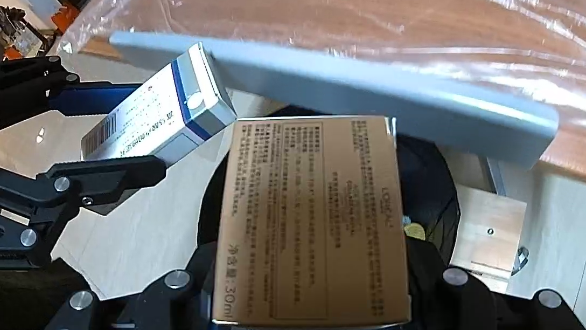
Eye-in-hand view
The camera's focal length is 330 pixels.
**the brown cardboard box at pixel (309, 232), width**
around 0.044 meters

